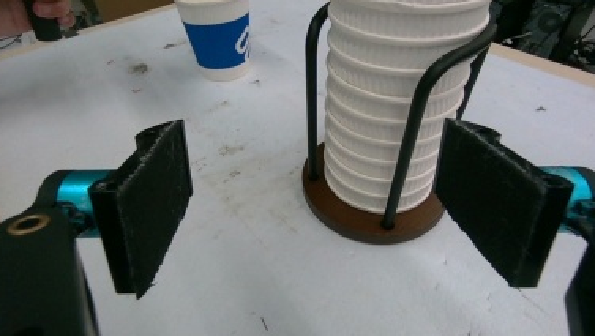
[request] Judging by depth only, is the point at <341, 147> nearer to the viewer than the point at <51, 3>?
A: Yes B: No
[reply] A
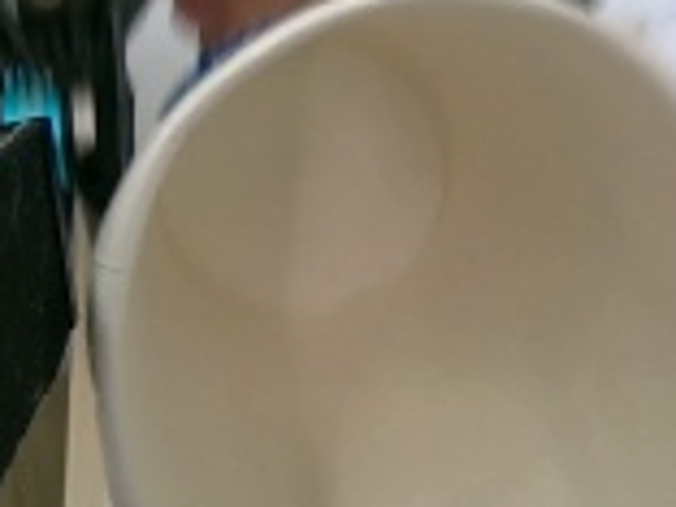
[request] Judging by depth only, is the point at <574, 201> nearer to the viewer than the point at <123, 223>?
A: Yes B: No
[reply] B
